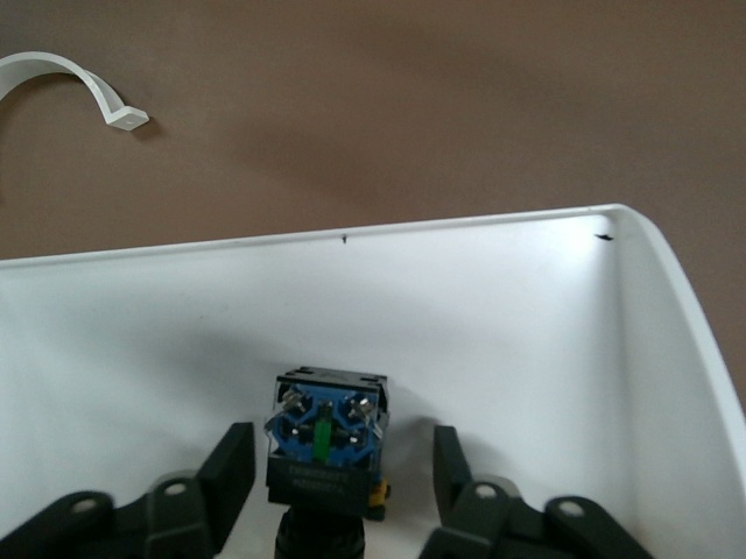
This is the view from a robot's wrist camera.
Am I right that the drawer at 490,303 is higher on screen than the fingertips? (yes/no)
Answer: Yes.
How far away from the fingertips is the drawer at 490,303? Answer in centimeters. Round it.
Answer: The drawer at 490,303 is located 7 cm from the end effector's fingertips.
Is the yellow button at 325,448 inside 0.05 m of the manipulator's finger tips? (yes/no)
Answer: Yes
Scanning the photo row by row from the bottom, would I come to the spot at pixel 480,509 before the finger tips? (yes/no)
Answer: Yes.
